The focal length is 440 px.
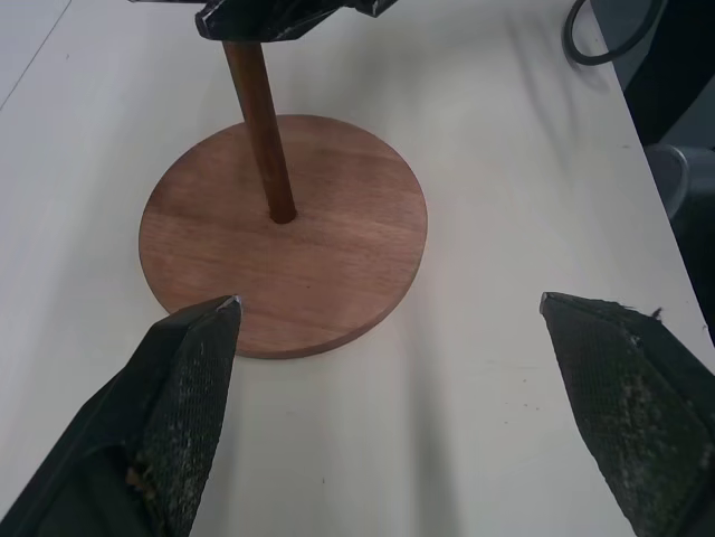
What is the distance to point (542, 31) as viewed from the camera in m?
0.30

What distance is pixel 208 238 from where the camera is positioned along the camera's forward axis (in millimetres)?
214

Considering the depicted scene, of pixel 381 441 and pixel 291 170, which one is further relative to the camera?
pixel 291 170

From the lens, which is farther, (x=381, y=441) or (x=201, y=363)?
(x=381, y=441)

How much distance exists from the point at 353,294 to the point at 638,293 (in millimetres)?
135

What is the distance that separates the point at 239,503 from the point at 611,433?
0.463ft

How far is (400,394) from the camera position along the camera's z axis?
18.6cm

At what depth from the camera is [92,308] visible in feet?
0.69

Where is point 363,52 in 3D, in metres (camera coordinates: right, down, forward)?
(0.004, -0.148, 0.296)

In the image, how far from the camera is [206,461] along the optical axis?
7.9 centimetres

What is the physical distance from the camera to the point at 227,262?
0.681 feet

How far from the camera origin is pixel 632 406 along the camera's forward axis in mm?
70

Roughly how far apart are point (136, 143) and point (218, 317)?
21.8 centimetres

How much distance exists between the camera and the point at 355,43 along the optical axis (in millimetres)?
301

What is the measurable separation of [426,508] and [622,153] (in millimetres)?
218

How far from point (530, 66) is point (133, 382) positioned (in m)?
0.30

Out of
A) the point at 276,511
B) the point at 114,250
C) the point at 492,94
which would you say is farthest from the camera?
the point at 492,94

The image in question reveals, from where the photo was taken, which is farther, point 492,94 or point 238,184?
point 492,94

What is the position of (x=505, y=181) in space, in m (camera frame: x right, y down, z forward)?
(0.081, -0.048, 0.240)

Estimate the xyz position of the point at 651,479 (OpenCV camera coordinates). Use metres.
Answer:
(0.045, 0.032, 0.067)

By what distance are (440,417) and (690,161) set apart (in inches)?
14.39

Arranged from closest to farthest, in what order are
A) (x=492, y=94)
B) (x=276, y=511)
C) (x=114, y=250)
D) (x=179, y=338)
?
(x=179, y=338)
(x=276, y=511)
(x=114, y=250)
(x=492, y=94)

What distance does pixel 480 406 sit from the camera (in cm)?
18.2
